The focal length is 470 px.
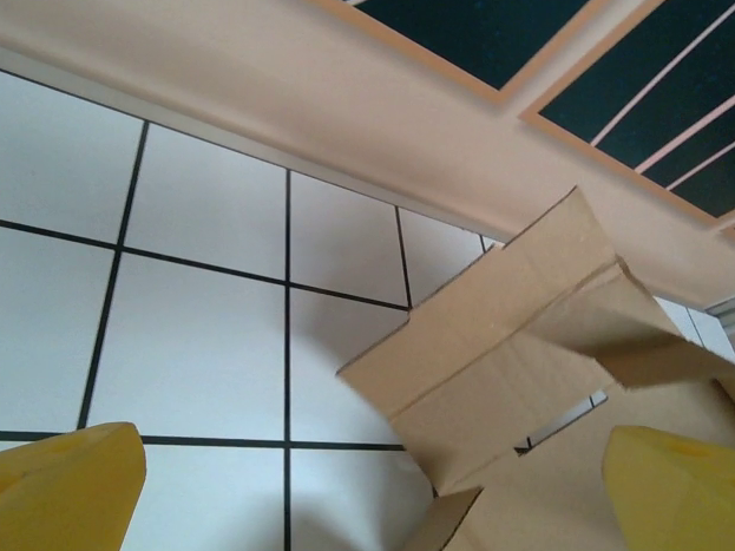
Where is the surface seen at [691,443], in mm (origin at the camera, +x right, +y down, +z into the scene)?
(56, 29, 80)

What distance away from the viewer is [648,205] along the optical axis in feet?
1.609

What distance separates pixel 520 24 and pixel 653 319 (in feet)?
0.673

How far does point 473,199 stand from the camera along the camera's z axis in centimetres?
45.3

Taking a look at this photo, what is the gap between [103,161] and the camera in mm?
272

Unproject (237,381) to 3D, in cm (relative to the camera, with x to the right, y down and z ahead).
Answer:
(-7.1, 5.8, 25.5)

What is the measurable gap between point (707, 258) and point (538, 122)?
38.8 centimetres

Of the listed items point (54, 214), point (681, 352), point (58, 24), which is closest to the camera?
point (681, 352)

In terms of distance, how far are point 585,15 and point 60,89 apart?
33.6cm

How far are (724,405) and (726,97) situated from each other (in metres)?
0.267

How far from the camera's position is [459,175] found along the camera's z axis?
1.392ft

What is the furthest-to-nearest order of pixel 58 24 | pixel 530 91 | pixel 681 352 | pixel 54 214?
pixel 530 91 > pixel 58 24 > pixel 54 214 > pixel 681 352

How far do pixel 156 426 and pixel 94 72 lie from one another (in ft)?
0.751

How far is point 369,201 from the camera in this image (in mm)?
385

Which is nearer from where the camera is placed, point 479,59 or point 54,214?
point 54,214

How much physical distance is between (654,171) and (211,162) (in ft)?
1.317

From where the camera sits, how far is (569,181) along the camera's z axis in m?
0.445

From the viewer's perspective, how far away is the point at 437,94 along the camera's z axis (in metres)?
0.349

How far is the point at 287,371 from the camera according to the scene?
274mm

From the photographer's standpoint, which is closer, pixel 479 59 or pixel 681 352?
pixel 681 352

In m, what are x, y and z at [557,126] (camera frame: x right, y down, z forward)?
(0.158, -0.123, 0.386)

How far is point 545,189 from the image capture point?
1.484 feet

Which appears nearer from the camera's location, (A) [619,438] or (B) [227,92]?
(A) [619,438]
